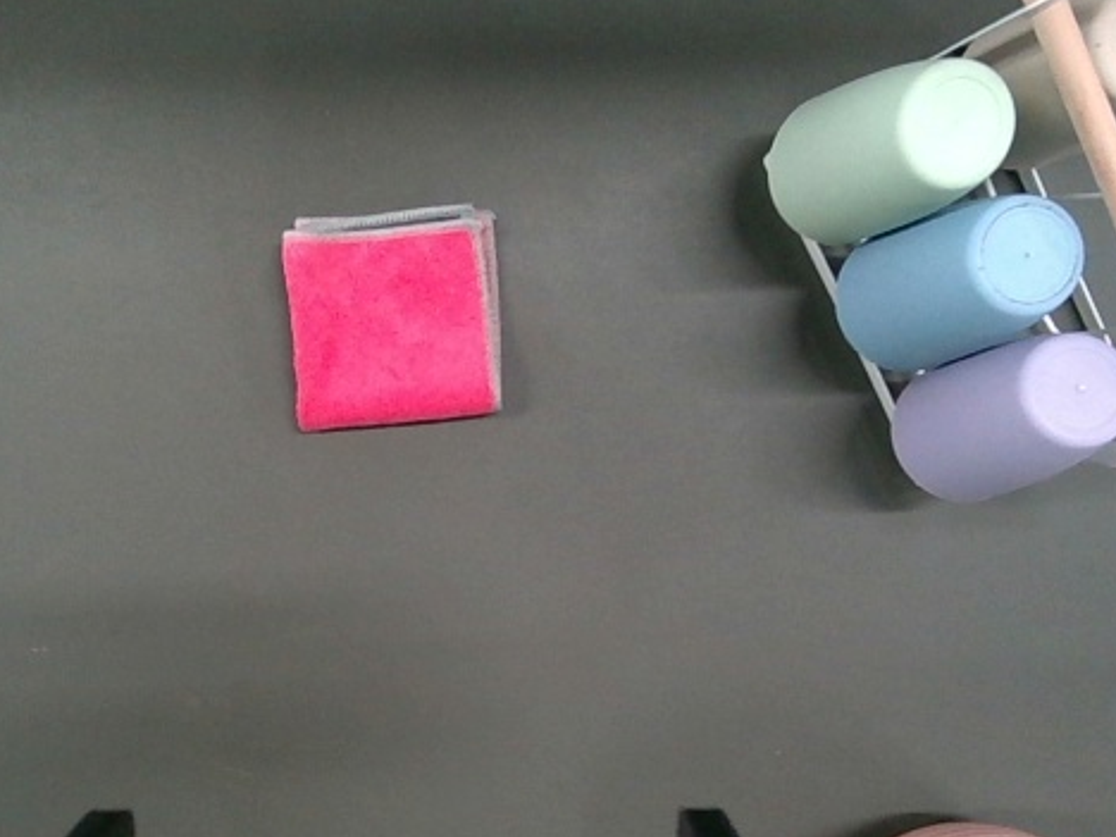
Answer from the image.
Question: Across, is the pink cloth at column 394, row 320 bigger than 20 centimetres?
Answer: nope

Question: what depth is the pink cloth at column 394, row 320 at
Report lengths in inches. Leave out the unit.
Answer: 21.1

